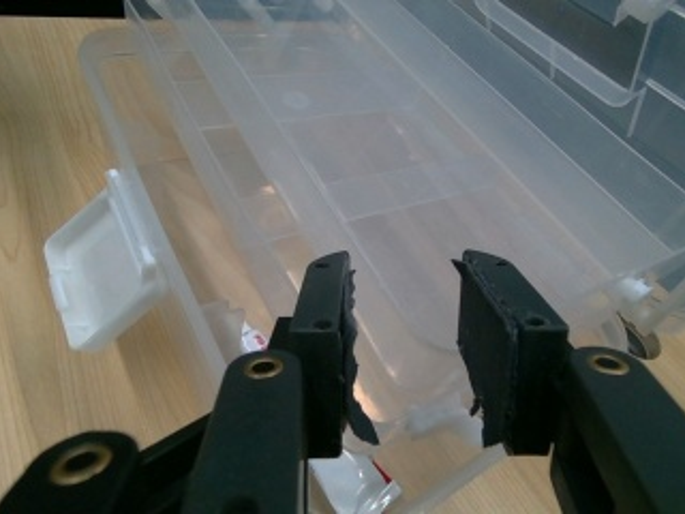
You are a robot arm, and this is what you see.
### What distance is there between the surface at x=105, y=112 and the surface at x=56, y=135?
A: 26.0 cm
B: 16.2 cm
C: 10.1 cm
B

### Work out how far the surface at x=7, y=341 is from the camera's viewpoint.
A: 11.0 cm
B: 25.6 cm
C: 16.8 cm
B

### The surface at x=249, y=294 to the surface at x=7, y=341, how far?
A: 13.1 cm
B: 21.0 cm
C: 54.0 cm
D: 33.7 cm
A

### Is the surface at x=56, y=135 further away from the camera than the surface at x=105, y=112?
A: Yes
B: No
A

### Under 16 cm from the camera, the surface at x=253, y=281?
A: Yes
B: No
B

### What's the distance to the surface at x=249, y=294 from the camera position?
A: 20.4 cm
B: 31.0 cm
B

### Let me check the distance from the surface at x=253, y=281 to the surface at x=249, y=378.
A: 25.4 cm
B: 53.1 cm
A

